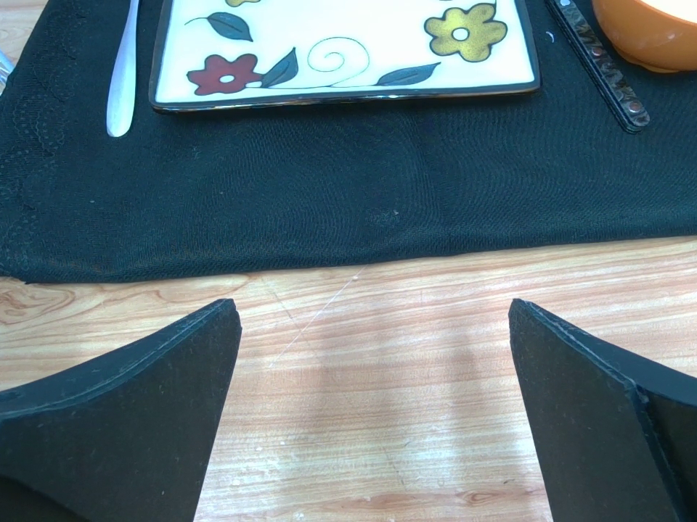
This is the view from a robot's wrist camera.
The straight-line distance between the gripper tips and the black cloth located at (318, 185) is 10.6 centimeters.
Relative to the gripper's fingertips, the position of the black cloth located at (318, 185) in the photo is higher.
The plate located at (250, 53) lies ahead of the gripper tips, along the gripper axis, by 18.5 centimeters.
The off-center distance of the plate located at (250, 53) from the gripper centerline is 7.3 centimeters to the left.
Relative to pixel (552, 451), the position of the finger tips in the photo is higher.
